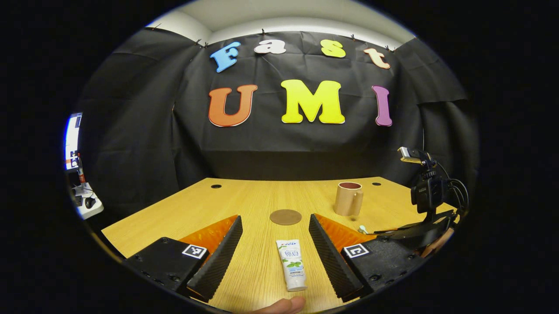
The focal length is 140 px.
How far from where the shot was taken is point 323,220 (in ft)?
0.406

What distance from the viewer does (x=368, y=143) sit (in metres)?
0.664

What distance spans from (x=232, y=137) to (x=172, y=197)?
0.444m

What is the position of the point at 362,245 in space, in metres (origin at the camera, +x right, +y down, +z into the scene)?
(0.056, 0.064, 0.062)

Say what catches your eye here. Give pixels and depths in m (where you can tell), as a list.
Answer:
- table (174, 213): 0.299 m
- toothpaste (292, 264)

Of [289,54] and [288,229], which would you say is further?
[289,54]

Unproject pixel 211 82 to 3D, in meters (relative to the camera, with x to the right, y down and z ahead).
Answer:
(-0.402, -0.536, 0.656)

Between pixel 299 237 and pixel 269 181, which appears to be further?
pixel 269 181

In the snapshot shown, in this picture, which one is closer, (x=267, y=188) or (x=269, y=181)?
(x=267, y=188)

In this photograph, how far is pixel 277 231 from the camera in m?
0.286

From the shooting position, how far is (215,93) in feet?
2.171

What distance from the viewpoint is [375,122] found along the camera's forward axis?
636 mm

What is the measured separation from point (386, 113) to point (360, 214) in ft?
2.323

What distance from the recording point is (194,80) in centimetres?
59.8

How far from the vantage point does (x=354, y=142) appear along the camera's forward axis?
666 millimetres

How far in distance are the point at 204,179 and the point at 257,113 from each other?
49.4 cm

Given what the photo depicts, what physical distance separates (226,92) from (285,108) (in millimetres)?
354

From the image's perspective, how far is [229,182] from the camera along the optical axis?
0.657 m
